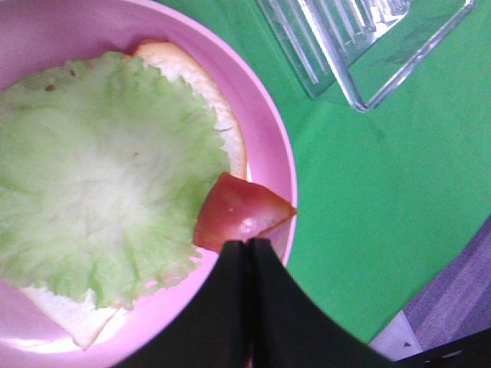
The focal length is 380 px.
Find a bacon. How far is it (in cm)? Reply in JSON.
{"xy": [238, 211], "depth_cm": 17.1}
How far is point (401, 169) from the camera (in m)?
0.317
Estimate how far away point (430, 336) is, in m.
1.433
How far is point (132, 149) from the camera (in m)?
0.178
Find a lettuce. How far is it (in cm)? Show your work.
Position in the image: (100, 177)
Endpoints: (115, 52), (115, 307)
Apparent size = 307 - 52 = 255 px
Actual size: about 12.1 cm
Distance from the camera = focal length * actual size / apparent size = 380 * 12.1 / 255 = 18.0 cm
